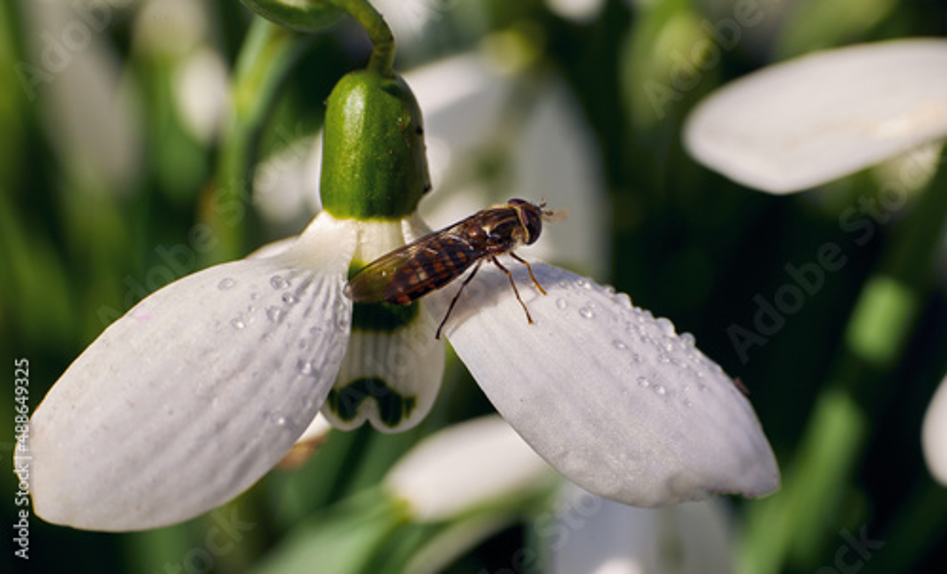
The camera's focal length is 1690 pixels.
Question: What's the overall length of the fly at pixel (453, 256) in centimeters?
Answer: 1.0 centimeters

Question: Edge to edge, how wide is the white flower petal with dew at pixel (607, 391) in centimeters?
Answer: 0.7 centimeters

